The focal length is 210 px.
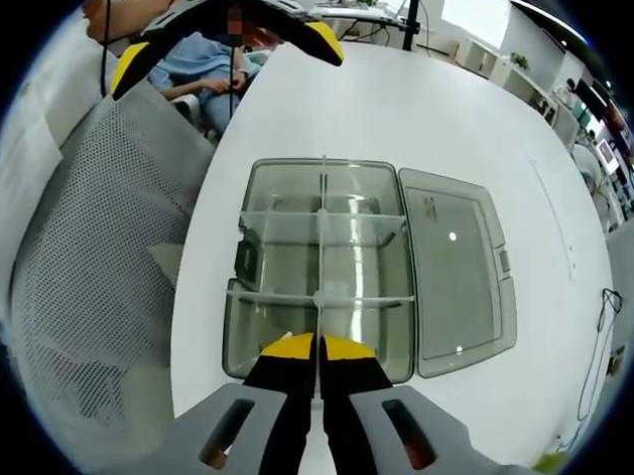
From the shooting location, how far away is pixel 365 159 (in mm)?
220

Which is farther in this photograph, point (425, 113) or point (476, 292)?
point (425, 113)

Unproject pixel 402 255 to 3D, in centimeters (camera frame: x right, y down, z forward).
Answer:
(6.0, 1.2, 14.2)

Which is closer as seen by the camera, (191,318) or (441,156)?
(191,318)

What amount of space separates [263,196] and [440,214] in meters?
0.155

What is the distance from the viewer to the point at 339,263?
173 mm

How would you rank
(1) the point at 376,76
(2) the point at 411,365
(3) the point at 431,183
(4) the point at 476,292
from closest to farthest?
(2) the point at 411,365, (4) the point at 476,292, (3) the point at 431,183, (1) the point at 376,76

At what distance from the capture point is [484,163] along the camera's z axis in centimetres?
22.7

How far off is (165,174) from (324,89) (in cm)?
27.2

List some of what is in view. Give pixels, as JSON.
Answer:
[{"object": "grey mesh chair", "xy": [106, 246]}]

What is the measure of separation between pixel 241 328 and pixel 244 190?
5.32 inches

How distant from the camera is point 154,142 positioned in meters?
0.163

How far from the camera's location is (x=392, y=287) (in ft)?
0.492

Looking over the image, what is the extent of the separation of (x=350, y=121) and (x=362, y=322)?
0.789 feet

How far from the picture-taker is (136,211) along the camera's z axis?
0.155 metres

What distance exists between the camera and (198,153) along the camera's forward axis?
0.219 metres

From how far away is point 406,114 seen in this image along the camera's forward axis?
0.863ft

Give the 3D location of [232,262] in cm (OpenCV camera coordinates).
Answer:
(-7.4, 2.1, 17.4)
